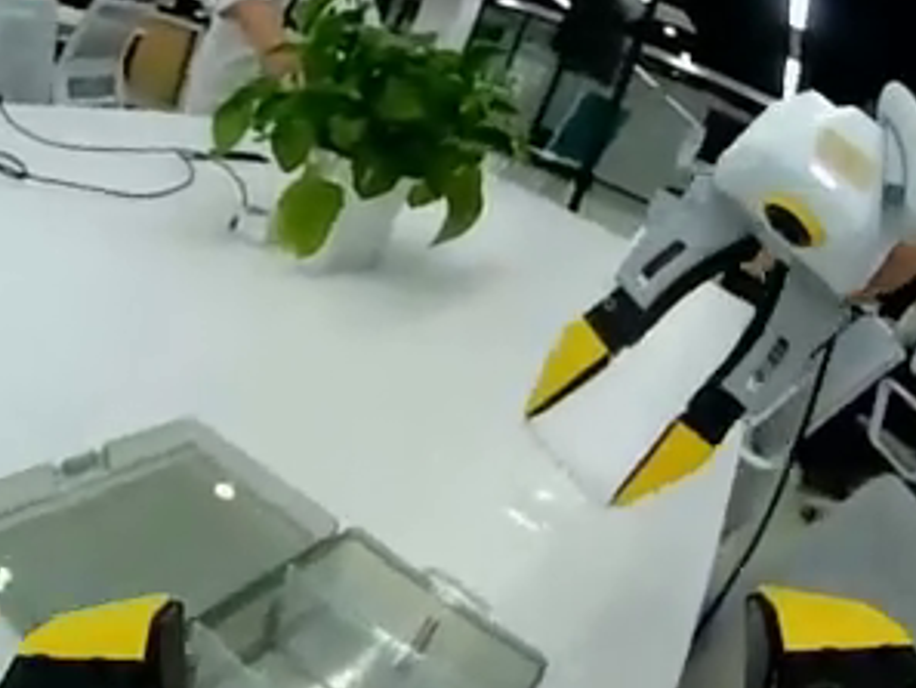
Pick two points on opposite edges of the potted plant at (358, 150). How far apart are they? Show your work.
Real size: about 26.9 cm
Endpoints: (282, 246), (441, 49)
Size in pixels = sqrt((441 - 282)^2 + (246 - 49)^2) = 253 px
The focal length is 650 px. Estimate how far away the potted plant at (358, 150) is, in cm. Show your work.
Distance from the camera = focal length * real size / size in pixels = 650 * 26.9 / 253 = 69.1 cm
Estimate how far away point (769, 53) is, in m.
4.96
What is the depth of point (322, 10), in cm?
68.1
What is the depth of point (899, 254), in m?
0.25
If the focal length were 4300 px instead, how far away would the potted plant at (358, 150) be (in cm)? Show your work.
Distance from the camera = focal length * real size / size in pixels = 4300 * 26.9 / 253 = 457.2 cm
